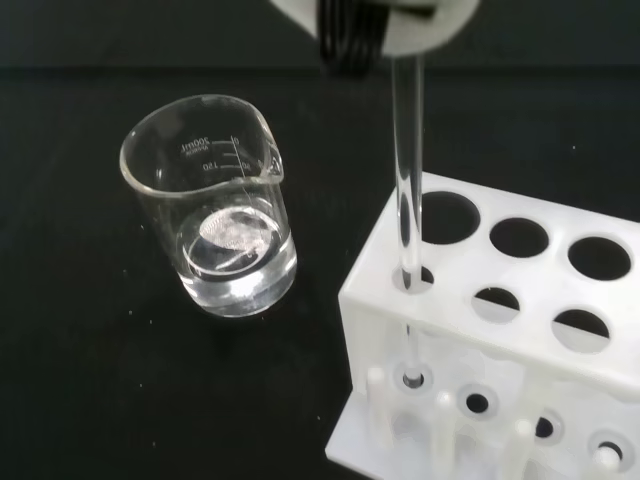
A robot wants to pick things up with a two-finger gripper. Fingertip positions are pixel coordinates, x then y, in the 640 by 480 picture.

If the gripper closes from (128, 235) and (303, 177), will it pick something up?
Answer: Yes

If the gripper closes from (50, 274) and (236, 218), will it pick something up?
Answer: No

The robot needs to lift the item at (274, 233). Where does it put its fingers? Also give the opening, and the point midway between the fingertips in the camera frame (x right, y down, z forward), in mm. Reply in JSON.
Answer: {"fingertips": [[119, 218], [297, 158]], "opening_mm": 89, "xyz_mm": [-54, -26, 294]}

